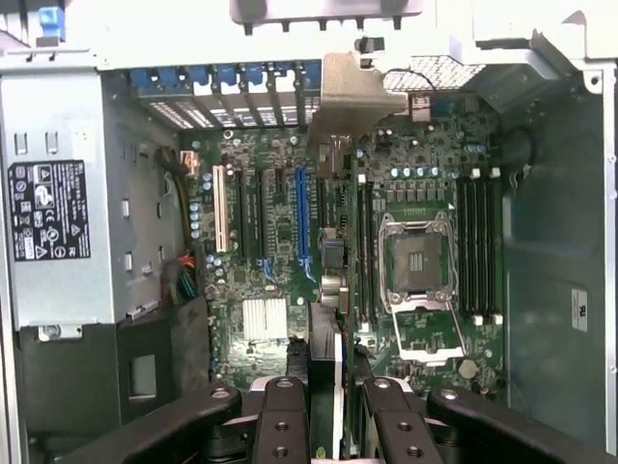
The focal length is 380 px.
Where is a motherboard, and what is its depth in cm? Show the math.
Location: (402, 231)
Edge pixels: (205, 264), (501, 245)
Span in the image = √((501 - 205)² + (264 - 245)²) = 297 px
True span ≈ 30.6 cm
Distance = focal length × true span / span in the image = 380 × 30.6 / 297 = 39.2 cm
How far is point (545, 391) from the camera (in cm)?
32.6
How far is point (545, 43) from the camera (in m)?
0.245
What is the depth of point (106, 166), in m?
0.248
